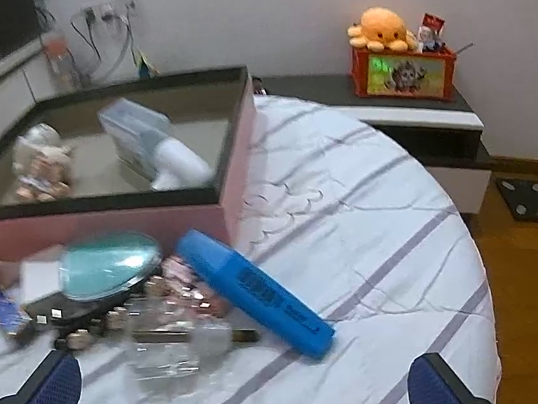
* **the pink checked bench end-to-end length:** Not visible.
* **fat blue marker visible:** Y.
